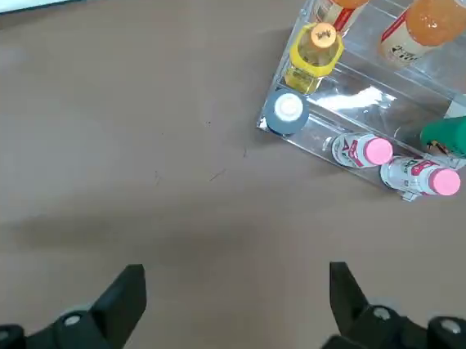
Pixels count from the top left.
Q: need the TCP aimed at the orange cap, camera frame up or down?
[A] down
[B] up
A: [B] up
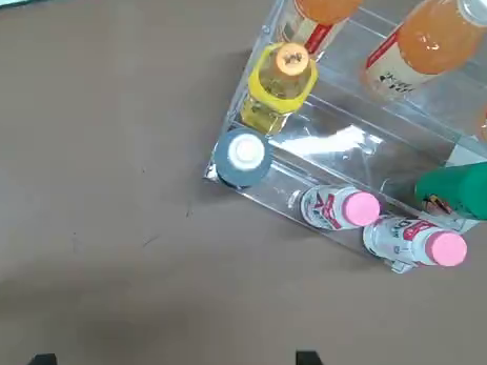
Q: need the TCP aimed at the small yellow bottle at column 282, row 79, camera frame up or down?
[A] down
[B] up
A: [B] up
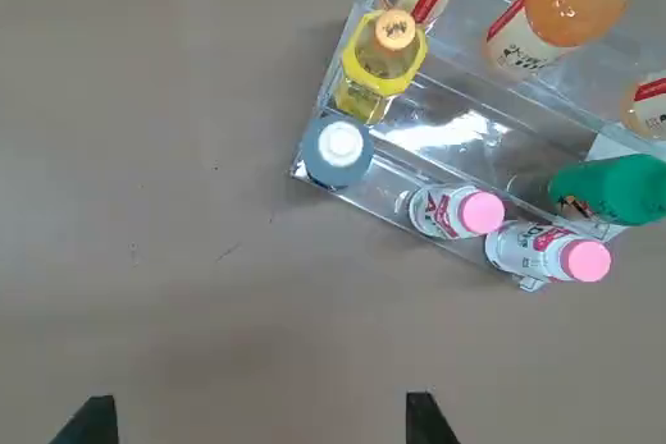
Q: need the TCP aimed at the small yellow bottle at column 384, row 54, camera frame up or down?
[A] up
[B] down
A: [A] up
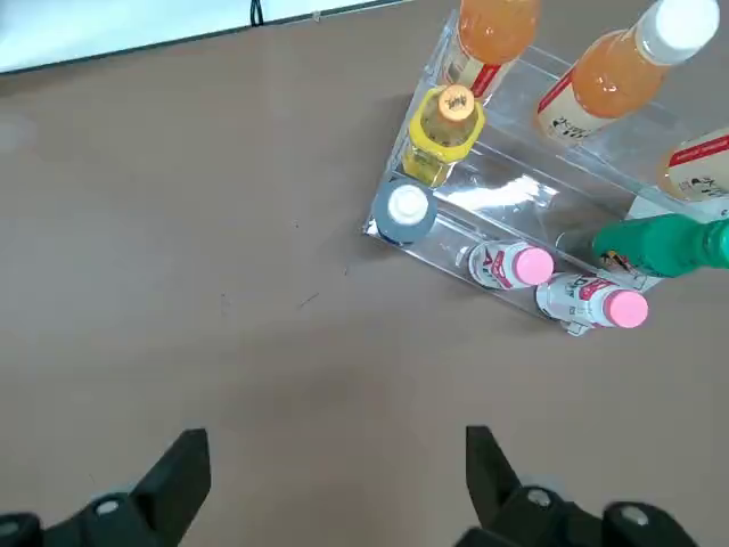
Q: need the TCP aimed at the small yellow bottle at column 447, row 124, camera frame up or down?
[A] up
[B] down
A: [A] up
